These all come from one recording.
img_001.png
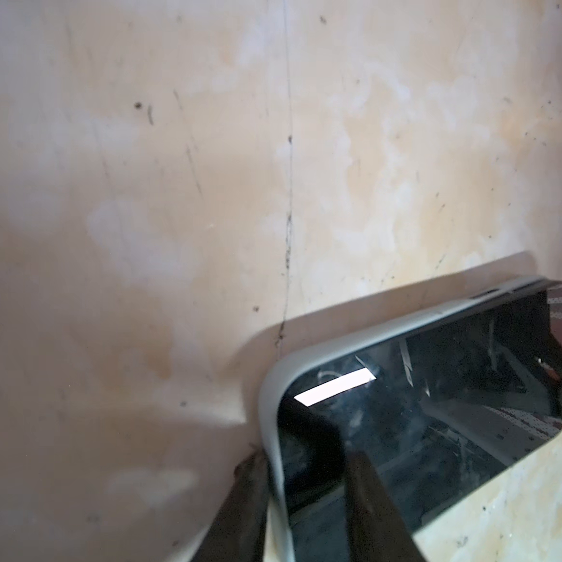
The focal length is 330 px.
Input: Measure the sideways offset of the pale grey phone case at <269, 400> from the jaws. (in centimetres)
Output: 1 to the left
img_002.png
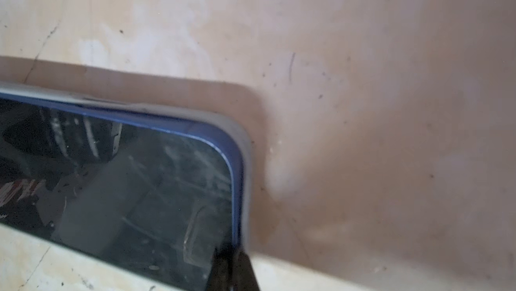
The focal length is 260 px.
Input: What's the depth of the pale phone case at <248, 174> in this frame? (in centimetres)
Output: 9
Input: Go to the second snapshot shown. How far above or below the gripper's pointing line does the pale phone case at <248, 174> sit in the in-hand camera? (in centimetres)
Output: 3 up
